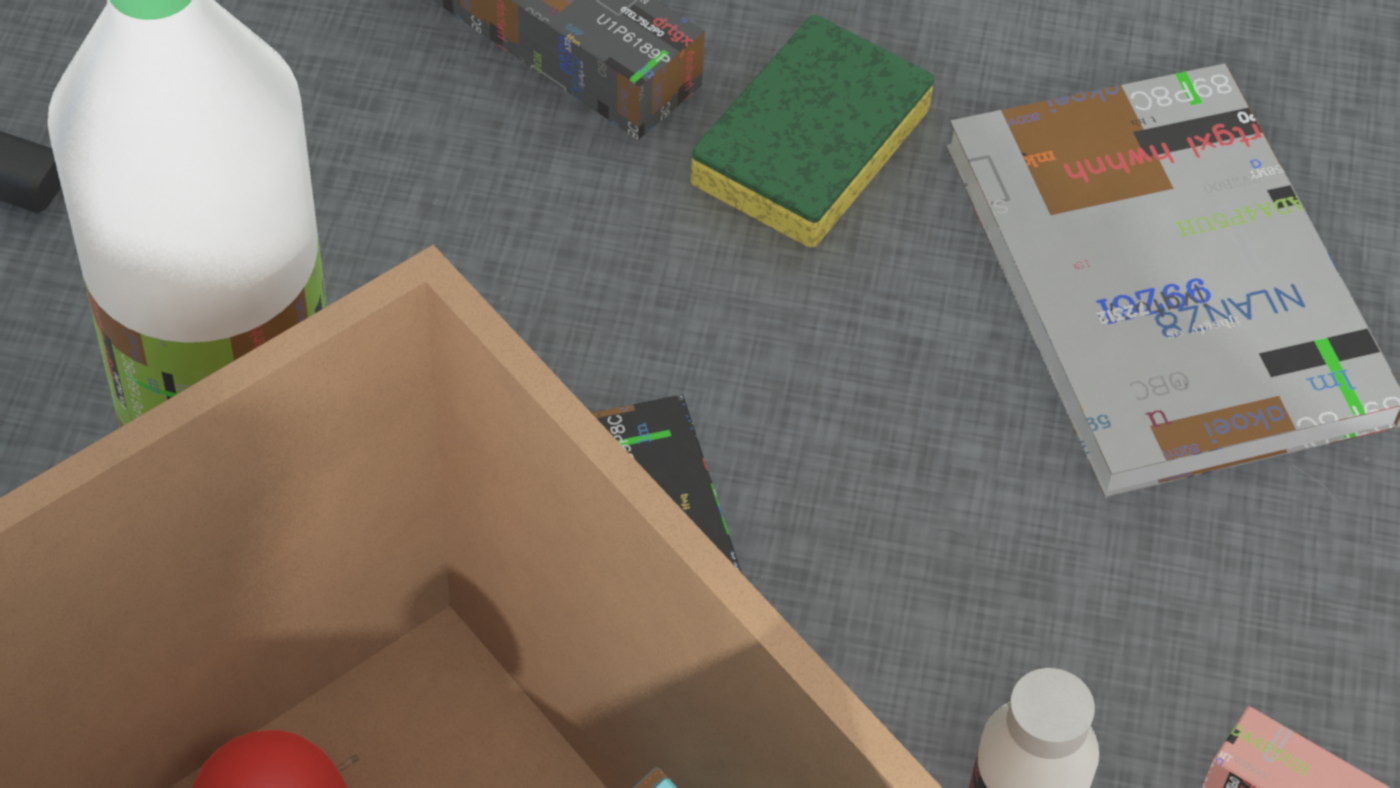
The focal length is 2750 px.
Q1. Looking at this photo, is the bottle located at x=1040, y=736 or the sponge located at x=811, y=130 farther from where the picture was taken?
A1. the sponge

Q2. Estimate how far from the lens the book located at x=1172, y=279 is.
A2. approximately 1210 mm

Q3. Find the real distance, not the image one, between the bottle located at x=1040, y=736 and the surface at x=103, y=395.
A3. approximately 443 mm

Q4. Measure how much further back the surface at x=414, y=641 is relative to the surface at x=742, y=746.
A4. approximately 183 mm

